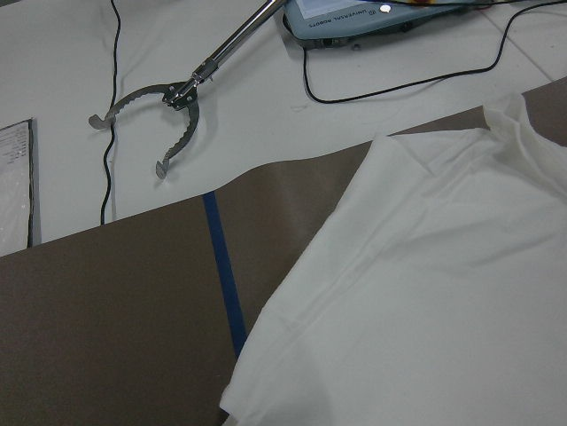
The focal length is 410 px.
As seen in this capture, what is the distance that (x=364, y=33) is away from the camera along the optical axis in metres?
0.574

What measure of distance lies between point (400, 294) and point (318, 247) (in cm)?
6.2

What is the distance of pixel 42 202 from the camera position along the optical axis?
0.499 meters

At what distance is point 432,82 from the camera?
511 mm

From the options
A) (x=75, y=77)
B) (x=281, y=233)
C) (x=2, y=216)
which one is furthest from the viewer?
(x=75, y=77)

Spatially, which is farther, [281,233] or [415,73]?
[415,73]

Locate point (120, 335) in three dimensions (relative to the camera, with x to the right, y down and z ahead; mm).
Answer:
(-111, 82, 281)

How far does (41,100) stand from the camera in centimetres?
61.1

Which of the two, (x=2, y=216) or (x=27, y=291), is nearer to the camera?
(x=27, y=291)

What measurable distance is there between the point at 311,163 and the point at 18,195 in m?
0.390

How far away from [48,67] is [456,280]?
68.5 centimetres

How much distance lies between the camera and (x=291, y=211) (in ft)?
1.034

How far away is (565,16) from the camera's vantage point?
0.540 m

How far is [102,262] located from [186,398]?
0.127 meters

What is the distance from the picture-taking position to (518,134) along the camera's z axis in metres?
0.319

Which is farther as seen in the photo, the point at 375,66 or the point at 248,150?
the point at 375,66

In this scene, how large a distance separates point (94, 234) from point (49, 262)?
0.129 ft

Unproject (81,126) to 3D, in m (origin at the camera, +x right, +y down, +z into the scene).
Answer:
(-0.279, -0.122, 0.566)

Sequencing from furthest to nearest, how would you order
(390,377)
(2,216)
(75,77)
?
1. (75,77)
2. (2,216)
3. (390,377)

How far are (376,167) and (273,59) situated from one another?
0.336 metres

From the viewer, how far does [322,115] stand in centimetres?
50.8

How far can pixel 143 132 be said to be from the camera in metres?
0.541

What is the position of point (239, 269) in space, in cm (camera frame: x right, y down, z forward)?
(-3.2, 3.9, 29.5)
